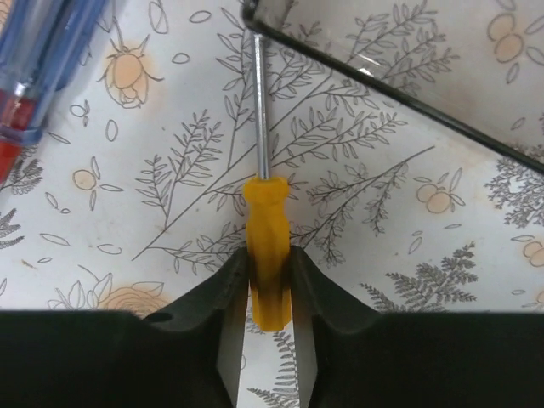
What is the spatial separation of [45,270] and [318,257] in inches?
5.09

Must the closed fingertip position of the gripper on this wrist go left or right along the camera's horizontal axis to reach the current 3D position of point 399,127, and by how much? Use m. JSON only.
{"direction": "right", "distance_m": 0.051}

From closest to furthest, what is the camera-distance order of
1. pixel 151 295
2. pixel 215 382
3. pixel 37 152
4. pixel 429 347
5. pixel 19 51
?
pixel 429 347, pixel 215 382, pixel 19 51, pixel 37 152, pixel 151 295

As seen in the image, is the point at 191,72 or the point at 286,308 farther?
the point at 286,308

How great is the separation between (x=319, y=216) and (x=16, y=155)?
121 millimetres

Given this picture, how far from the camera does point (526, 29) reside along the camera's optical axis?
11.4 centimetres

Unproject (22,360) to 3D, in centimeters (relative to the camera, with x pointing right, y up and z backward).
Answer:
(-2.3, -1.4, -3.1)

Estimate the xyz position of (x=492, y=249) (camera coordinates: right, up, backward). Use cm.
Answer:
(10.0, -1.9, -15.0)

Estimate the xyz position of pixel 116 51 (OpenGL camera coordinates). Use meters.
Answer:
(-0.056, 0.056, -0.118)

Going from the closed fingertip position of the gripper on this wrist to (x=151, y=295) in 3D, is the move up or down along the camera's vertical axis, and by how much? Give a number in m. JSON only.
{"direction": "down", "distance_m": 0.024}

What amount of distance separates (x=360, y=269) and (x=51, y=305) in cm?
15.4

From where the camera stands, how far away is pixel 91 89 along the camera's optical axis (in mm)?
124

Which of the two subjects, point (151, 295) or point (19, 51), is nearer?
point (19, 51)

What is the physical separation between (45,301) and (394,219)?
0.173 meters

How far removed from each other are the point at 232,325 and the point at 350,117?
87mm

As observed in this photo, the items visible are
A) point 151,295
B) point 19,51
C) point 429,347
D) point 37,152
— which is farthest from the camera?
point 151,295

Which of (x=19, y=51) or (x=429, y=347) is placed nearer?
(x=429, y=347)

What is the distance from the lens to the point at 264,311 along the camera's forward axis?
0.144m

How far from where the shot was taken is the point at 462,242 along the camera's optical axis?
0.149 m

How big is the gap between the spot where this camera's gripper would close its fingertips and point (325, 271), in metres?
0.029

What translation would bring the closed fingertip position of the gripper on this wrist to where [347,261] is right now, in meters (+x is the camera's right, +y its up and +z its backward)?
(0.036, -0.006, -0.004)

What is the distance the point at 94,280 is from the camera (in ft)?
0.523

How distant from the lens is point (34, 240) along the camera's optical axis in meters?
0.151

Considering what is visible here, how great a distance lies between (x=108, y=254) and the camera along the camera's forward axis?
0.153m

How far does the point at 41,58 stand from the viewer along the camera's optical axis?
112mm

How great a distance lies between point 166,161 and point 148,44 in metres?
0.043

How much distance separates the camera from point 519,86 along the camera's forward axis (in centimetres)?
12.2
